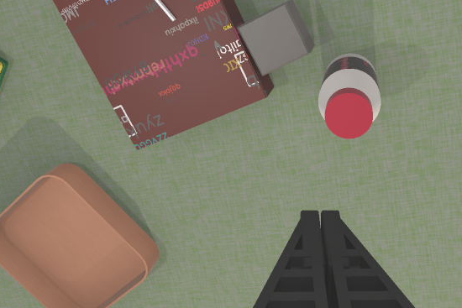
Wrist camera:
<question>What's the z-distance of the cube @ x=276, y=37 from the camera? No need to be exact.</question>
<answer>33 cm</answer>
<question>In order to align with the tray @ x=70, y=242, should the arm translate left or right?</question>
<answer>left</answer>
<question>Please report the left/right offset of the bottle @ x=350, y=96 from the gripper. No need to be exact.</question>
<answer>3 cm to the right</answer>
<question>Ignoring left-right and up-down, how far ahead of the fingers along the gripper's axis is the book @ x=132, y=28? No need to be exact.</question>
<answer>22 cm</answer>
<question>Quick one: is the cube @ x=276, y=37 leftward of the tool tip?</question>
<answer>yes</answer>
